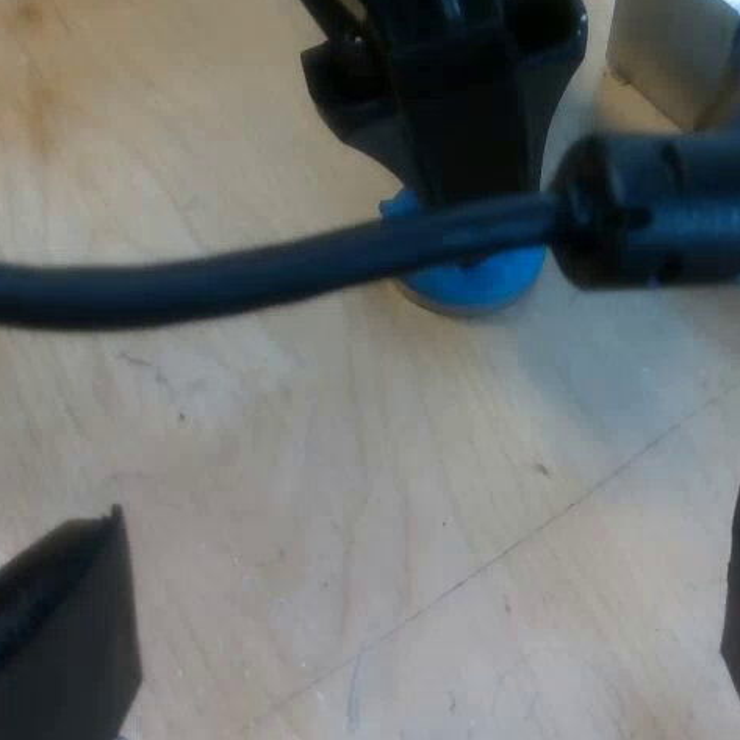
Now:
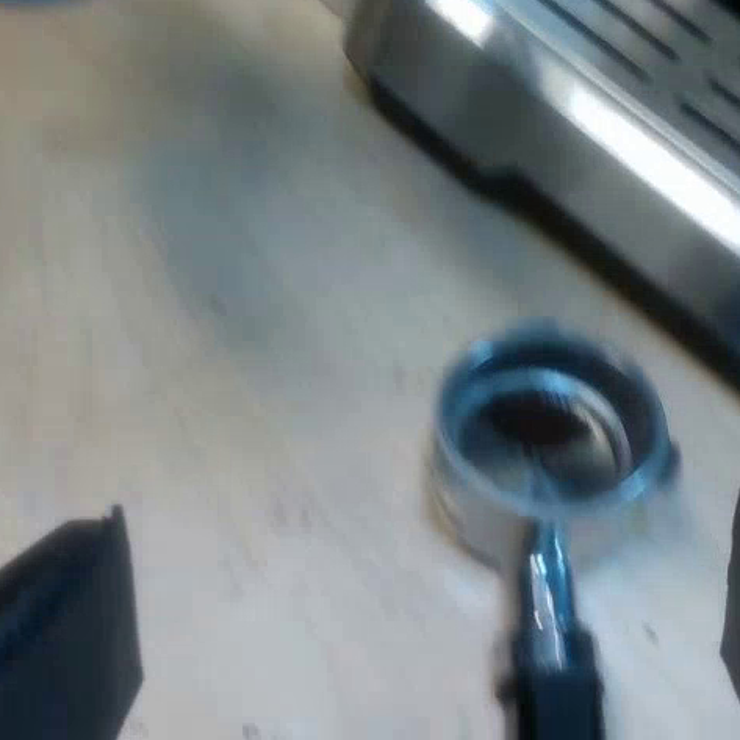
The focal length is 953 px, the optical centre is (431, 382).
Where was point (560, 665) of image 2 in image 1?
out of view
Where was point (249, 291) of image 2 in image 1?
[576, 456]
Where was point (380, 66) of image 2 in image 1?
hidden
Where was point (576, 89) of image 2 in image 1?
out of view
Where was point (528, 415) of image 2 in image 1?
out of view
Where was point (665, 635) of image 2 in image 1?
out of view
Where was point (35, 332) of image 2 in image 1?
[350, 495]
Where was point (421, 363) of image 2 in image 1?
out of view
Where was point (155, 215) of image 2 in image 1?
[472, 359]
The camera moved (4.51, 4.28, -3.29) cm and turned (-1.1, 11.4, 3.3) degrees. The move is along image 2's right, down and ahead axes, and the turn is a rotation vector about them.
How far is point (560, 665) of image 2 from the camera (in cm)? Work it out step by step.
Match in image 1: out of view, so can't triangulate
Estimated depth ≈ 22.5 cm
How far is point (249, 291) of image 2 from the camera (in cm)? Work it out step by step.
Match in image 1: (576, 456)
Lens distortion: small
Without the rotation = (576, 456) rotated by (1.1, -11.4, -3.3) degrees = (389, 434)
Shift in y = 434 − 291 = 143 px
Pixels from centre = 434 − 382 = 52 px
Depth = (focal length × move down − pixels from centre × move ahead) ÷ shift = (953 × 4.28 − 52 × (-3.29)) ÷ 143 = (4078.84 − (-171.08)) ÷ 143 = 4249.92 ÷ 143 = 29.7 cm
